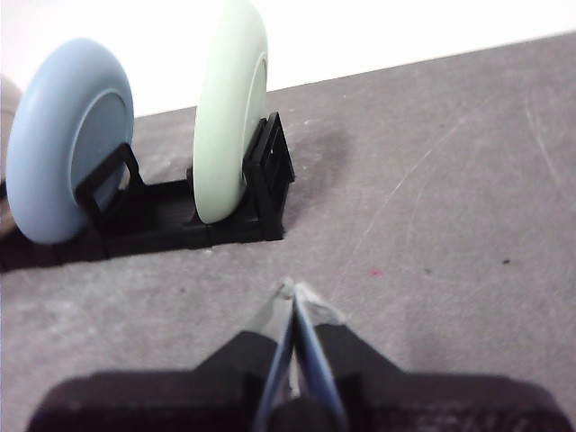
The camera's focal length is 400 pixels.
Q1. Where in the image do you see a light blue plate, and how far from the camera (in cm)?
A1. 67,136, 33.0cm

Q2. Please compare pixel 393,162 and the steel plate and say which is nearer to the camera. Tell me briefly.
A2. I can't see the steel plate here.

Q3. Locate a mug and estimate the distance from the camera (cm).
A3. There isn't a mug in this view.

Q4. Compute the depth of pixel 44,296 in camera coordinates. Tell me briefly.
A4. It's about 37.4cm away.

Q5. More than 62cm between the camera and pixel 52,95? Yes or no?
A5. no

